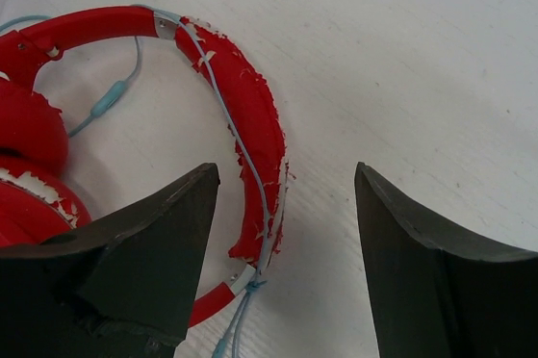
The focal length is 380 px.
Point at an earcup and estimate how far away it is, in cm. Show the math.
Location: (29, 132)
Endpoints: (16, 155), (38, 93)
Span in the image = √((38 - 16)² + (155 - 93)²) = 66 px
Real span ≈ 2.9 cm
Depth = focal length · real span / span in the image = 380 · 2.9 / 66 = 16.7 cm
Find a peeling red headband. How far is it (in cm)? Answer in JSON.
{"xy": [21, 52], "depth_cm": 18.6}
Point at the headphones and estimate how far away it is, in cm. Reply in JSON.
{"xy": [36, 208], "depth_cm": 15.7}
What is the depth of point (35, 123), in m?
0.167
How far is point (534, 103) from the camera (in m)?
0.221
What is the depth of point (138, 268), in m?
0.076
